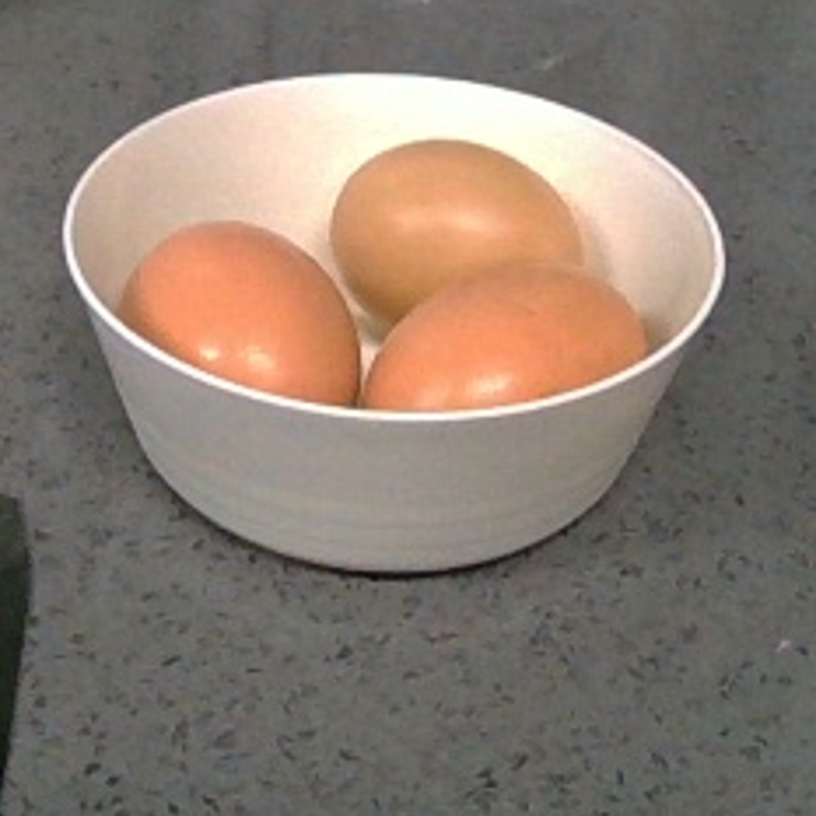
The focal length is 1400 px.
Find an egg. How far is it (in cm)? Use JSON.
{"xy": [225, 295], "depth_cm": 24.1}
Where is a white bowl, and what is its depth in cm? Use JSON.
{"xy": [341, 488], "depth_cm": 21.7}
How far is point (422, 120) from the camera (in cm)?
29.8
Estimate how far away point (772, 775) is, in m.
0.205
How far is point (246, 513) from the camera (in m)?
0.232
